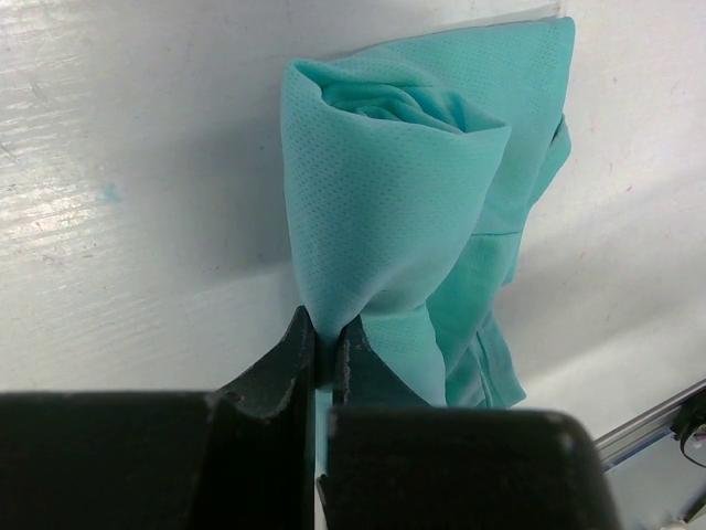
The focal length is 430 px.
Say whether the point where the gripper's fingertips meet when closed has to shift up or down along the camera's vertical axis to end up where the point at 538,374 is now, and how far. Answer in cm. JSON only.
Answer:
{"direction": "down", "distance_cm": 5.6}

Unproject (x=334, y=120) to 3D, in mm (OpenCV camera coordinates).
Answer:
(-4, -37, 109)

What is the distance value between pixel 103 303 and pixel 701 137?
0.297m

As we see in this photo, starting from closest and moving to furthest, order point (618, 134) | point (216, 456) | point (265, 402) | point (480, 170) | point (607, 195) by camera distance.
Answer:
point (216, 456) < point (265, 402) < point (480, 170) < point (618, 134) < point (607, 195)

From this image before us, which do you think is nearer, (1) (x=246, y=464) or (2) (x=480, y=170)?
(1) (x=246, y=464)

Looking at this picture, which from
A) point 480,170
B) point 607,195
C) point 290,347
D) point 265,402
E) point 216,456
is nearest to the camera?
point 216,456

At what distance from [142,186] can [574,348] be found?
0.285 m

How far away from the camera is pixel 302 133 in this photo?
0.369 feet

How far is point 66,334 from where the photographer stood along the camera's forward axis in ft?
0.479

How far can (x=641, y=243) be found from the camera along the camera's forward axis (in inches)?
10.27

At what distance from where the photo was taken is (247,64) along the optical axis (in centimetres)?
12.5

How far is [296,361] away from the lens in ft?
0.314

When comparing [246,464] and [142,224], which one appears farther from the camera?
[142,224]

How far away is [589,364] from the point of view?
320 millimetres

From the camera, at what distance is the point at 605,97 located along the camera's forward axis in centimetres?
18.7

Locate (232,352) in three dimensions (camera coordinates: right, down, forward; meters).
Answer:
(-0.049, 0.035, 0.179)

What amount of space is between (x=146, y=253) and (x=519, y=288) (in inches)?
7.31

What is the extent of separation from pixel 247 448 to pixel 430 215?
0.090 m

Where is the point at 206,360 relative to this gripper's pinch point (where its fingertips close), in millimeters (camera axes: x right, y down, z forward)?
(-53, 20, 27)

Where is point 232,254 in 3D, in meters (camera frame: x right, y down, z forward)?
(-0.043, -0.005, 0.155)

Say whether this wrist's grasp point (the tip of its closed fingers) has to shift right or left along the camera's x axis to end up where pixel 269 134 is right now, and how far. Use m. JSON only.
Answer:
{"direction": "left", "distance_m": 0.020}

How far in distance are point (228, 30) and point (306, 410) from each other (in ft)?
0.337

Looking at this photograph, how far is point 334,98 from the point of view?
133 mm

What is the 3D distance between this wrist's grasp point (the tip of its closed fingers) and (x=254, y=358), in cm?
5.5

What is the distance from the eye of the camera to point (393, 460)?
0.101 feet

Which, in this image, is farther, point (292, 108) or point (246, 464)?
point (292, 108)
